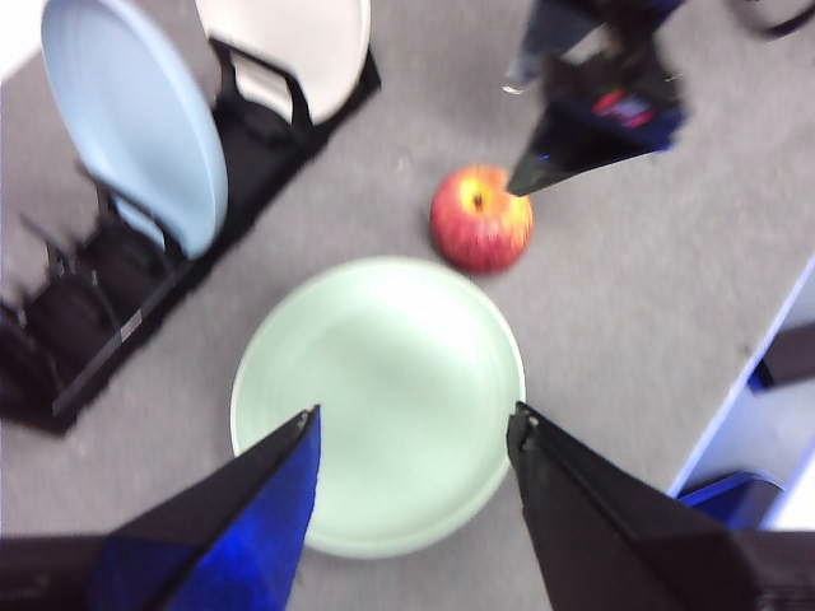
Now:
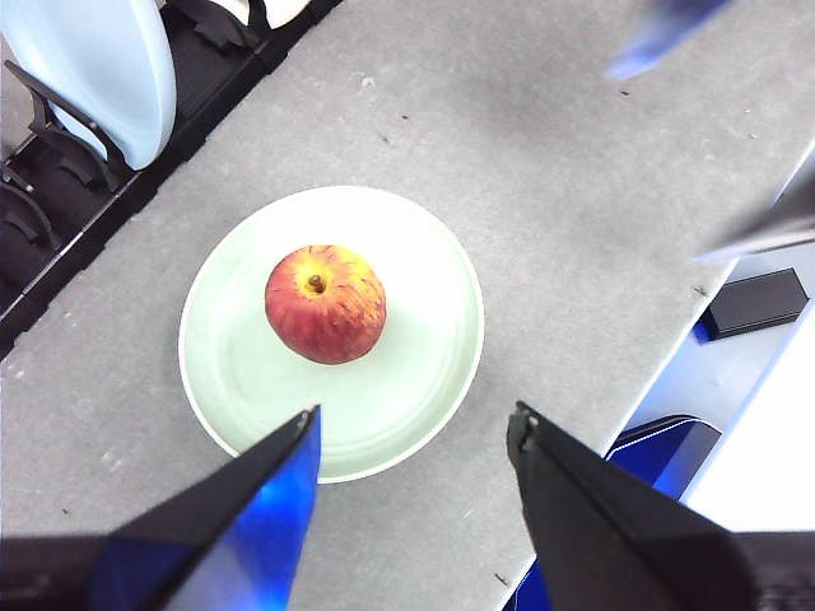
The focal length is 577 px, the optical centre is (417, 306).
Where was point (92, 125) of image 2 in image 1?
[151, 217]
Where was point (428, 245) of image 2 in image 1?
[467, 313]
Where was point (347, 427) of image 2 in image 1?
[392, 497]
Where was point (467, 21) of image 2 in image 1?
[496, 100]
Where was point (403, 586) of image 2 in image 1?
out of view
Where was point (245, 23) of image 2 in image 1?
[288, 121]
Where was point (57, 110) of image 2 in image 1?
[119, 204]
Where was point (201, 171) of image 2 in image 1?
[251, 250]
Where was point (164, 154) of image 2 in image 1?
[218, 242]
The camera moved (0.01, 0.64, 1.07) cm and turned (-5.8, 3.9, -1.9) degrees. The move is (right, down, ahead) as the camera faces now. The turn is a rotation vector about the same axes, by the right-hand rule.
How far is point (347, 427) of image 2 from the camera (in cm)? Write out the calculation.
Match in image 1: (392, 497)
Lens distortion: small
Corrected for the turn = (392, 497) rotated by (5.8, -3.9, 1.9) degrees = (348, 433)
Parallax in y = 433 - 427 = 6 px, too small to triangulate
Depth ~ 37.1 cm
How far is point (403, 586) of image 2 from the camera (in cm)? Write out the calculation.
Match in image 1: out of view, so can't triangulate
Depth ~ 34.1 cm
